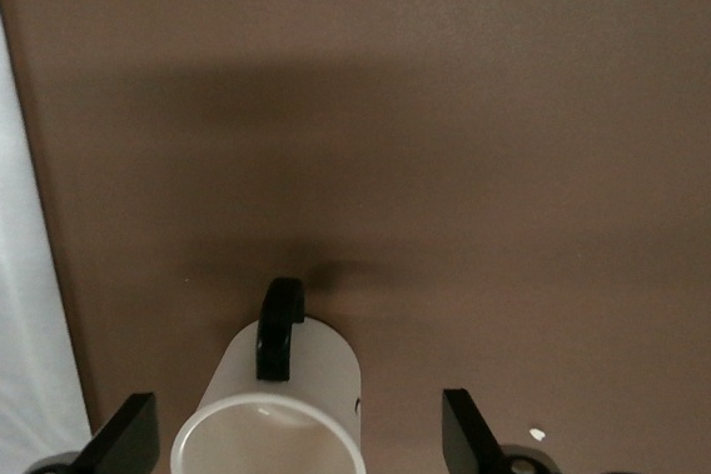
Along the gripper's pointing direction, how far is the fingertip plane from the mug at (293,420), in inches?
The along-axis distance from the fingertips to the mug at (293,420) works out to 5.8 inches.
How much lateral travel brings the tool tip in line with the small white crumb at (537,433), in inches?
With respect to the gripper tips, the lateral displacement of the small white crumb at (537,433) is 5.8 inches to the right.
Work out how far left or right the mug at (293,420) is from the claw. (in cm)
Compared with the fingertips, the mug at (293,420) sits off to the side by 1.4 centimetres to the left.
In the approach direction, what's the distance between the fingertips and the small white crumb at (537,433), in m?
In the gripper's forward direction, the gap from the tips to the small white crumb at (537,433) measures 0.144 metres.
